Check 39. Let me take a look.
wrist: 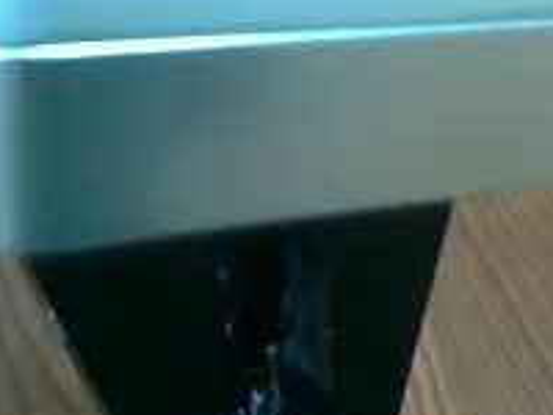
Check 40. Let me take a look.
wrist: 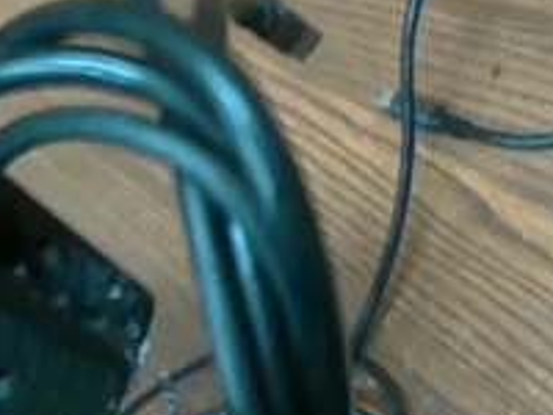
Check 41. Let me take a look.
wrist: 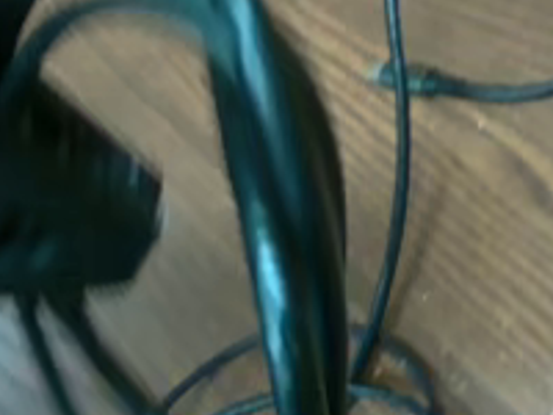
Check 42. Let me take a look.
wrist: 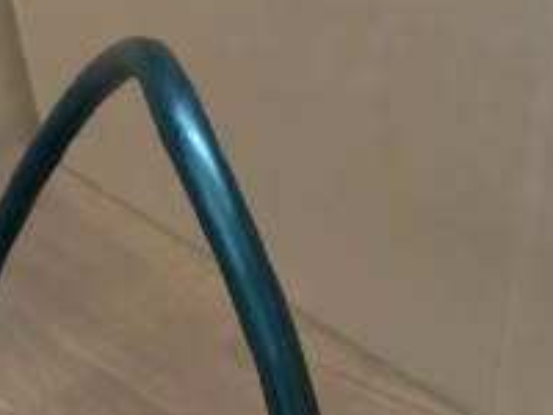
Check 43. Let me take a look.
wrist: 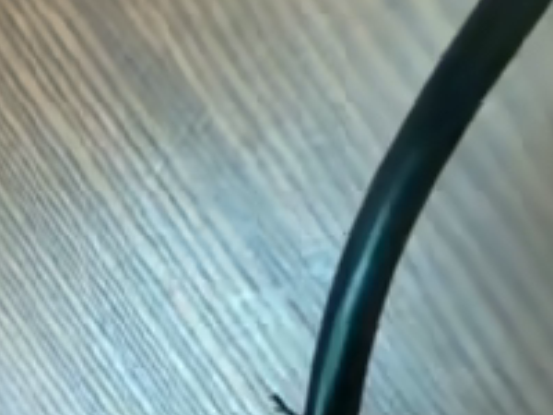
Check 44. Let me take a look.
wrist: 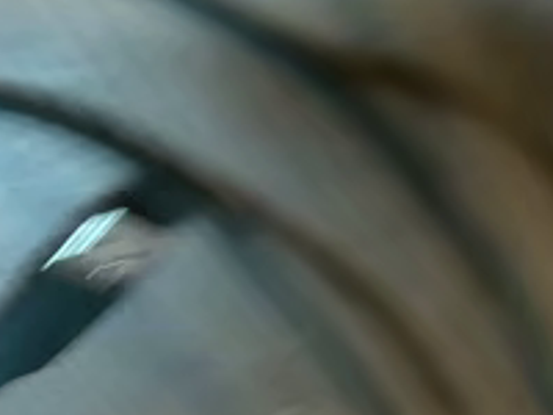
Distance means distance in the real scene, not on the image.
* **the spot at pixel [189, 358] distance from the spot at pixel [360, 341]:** 31 millimeters.
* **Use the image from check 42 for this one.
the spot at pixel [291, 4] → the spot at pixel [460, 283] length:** 259 millimeters.
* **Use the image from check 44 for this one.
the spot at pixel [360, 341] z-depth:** 153 millimeters.
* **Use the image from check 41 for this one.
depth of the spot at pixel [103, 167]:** 143 millimeters.
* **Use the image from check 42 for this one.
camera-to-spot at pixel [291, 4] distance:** 696 millimeters.
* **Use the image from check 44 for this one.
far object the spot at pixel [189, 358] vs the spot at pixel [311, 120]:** The spot at pixel [189, 358].
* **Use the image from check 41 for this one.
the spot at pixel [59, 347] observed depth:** 390 millimeters.
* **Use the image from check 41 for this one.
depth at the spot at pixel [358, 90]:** 355 millimeters.
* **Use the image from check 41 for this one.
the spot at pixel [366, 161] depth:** 341 millimeters.
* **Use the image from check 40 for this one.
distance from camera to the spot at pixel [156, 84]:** 93 millimeters.
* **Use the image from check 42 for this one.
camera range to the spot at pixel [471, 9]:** 571 millimeters.
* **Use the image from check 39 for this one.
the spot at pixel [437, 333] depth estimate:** 435 millimeters.
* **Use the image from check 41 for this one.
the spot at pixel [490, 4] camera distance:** 336 millimeters.
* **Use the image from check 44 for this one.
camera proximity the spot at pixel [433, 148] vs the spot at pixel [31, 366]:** The spot at pixel [433, 148].
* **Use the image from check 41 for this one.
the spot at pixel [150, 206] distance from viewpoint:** 146 millimeters.
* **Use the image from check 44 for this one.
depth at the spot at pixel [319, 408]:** 160 millimeters.
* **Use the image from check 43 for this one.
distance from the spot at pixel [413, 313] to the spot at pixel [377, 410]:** 22 millimeters.
